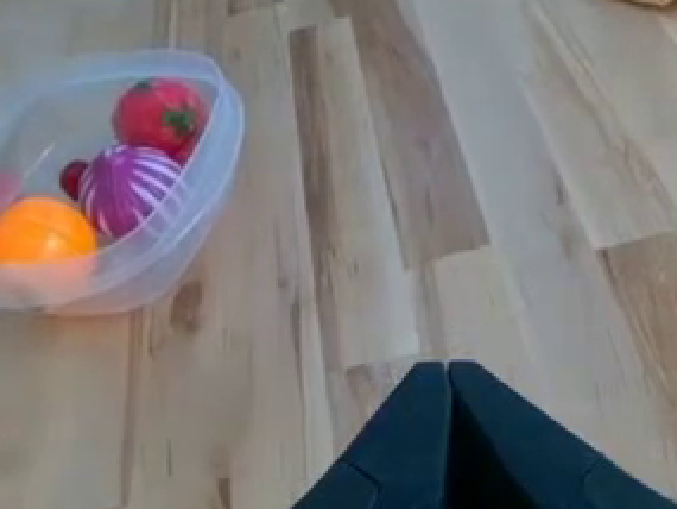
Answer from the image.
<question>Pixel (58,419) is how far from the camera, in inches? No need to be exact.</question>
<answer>14 in</answer>
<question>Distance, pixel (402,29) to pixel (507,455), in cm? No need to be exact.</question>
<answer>46 cm</answer>
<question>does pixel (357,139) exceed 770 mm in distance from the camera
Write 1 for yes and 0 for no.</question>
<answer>0</answer>
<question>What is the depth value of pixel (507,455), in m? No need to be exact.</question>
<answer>0.07 m</answer>
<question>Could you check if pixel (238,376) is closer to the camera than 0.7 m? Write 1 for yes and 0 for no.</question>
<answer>1</answer>
